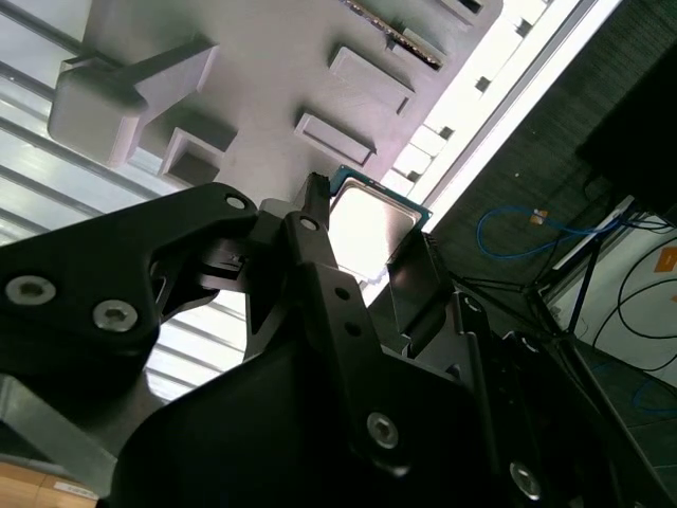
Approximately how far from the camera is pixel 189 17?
0.258 m

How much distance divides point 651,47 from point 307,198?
1.283 m

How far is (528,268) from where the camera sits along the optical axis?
1395 millimetres

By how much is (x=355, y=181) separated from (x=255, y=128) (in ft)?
0.598

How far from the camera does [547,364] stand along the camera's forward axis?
0.112m

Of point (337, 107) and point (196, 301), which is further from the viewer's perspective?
point (337, 107)

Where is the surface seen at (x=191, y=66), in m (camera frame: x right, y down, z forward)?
(-0.084, -0.107, 0.240)

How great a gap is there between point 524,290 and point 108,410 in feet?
4.628

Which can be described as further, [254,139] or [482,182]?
[482,182]

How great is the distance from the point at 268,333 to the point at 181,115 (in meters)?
0.244

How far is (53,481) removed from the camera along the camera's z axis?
31.21 inches

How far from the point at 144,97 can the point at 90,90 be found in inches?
0.75

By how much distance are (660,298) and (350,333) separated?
1.592 metres

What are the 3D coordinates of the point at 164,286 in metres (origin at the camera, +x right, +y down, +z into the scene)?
(-0.039, 0.008, 0.093)

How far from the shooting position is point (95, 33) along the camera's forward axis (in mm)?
264

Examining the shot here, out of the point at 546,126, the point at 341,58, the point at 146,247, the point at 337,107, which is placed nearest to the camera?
the point at 146,247

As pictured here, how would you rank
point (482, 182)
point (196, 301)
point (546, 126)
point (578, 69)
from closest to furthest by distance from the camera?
point (196, 301) < point (578, 69) < point (546, 126) < point (482, 182)

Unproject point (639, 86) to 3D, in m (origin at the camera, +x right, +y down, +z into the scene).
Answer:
(0.778, -0.427, 1.067)

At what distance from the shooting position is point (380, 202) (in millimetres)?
141

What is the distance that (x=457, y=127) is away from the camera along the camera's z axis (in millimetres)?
302

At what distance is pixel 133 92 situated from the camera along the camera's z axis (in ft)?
0.525

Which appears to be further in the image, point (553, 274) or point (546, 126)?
point (553, 274)

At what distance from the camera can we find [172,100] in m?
0.230
